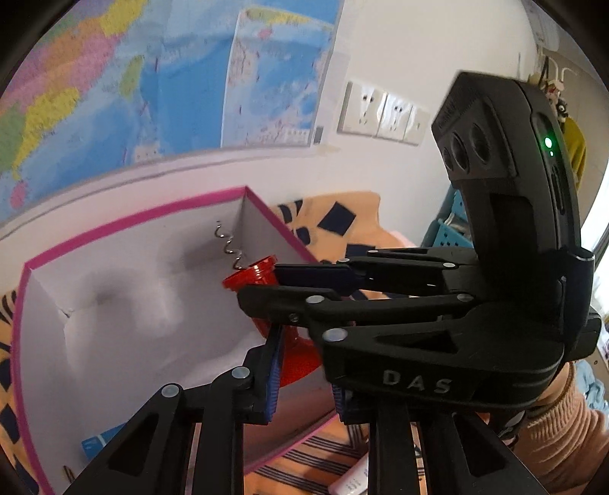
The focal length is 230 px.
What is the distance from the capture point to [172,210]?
0.214 meters

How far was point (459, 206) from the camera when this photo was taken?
683 millimetres

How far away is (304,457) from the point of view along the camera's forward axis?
0.550 feet

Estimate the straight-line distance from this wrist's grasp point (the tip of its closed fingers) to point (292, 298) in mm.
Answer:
38

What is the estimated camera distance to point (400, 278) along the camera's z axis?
12.5cm

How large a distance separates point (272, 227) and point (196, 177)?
0.122 m

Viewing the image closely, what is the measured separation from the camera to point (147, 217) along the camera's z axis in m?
0.199

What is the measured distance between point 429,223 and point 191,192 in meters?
0.783

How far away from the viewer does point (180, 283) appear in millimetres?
266

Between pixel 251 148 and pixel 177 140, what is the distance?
95 mm

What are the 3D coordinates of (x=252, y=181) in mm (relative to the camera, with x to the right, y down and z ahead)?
(-73, -117, 299)

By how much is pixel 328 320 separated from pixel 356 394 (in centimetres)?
2.8

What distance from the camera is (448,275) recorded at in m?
0.095

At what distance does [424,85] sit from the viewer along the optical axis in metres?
0.314

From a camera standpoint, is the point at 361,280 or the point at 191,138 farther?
the point at 191,138

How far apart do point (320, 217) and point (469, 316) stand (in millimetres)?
328

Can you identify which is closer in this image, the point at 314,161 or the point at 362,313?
the point at 362,313

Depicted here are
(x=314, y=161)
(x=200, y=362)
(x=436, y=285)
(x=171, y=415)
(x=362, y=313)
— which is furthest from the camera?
(x=314, y=161)

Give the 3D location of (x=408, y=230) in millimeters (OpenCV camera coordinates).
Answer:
(326, -120, 684)

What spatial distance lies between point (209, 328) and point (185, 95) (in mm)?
256

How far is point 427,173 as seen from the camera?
0.532 meters

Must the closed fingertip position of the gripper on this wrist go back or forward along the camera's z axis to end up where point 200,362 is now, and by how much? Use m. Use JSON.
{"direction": "forward", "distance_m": 0.080}

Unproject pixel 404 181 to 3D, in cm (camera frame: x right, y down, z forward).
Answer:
(23.4, -20.5, 49.6)

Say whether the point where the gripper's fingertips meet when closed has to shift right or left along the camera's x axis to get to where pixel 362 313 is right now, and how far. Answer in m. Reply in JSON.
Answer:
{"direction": "right", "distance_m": 0.020}

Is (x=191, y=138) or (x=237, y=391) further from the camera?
(x=191, y=138)

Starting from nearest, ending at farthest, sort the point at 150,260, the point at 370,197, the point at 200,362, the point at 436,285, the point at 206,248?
the point at 436,285 → the point at 200,362 → the point at 150,260 → the point at 206,248 → the point at 370,197

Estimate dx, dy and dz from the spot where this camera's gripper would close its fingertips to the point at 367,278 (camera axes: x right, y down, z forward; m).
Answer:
(0.035, -0.029, 0.001)
